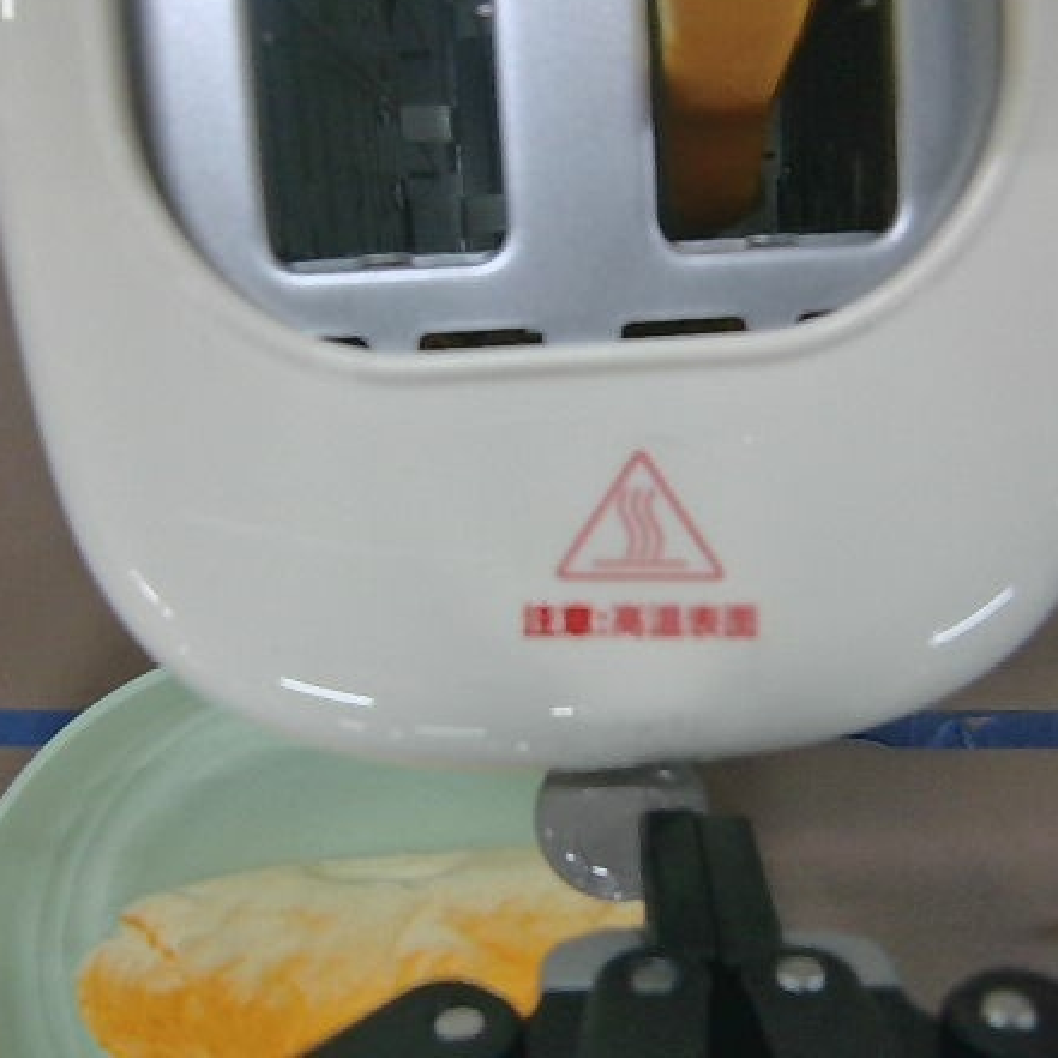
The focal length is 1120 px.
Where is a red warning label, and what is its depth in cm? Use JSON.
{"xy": [641, 536], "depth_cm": 11.8}
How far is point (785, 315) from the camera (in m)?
0.117
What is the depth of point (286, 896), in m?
0.262
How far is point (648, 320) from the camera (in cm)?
11.8
